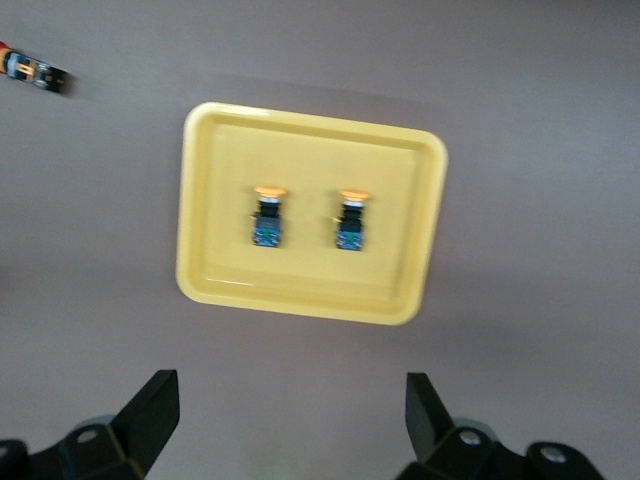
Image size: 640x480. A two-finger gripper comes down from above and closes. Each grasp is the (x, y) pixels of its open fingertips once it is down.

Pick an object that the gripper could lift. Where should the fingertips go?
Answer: [[248, 214], [289, 217]]

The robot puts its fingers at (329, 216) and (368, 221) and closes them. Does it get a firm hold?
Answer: Yes

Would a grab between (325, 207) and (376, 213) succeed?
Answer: Yes

